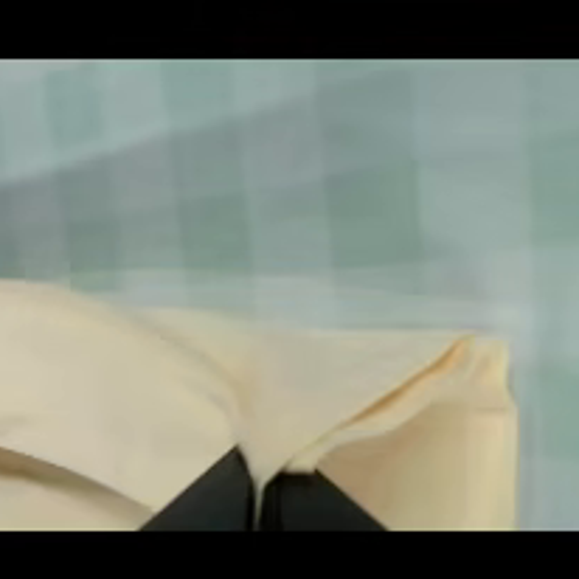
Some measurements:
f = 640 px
In this image, the depth of the spot at pixel (164, 251) is roughly 321 mm.
The spot at pixel (170, 245) has a depth from the camera of 319 mm.
The range from the camera to the spot at pixel (462, 147) is 249 mm.
From the viewpoint of this photo, the spot at pixel (327, 175) is 276 mm away.
